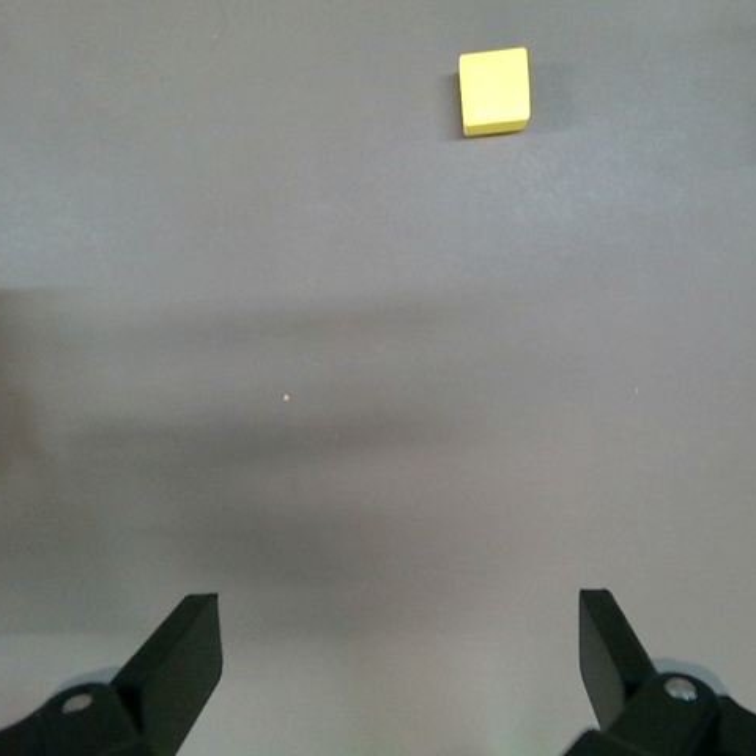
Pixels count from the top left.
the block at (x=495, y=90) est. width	5 cm
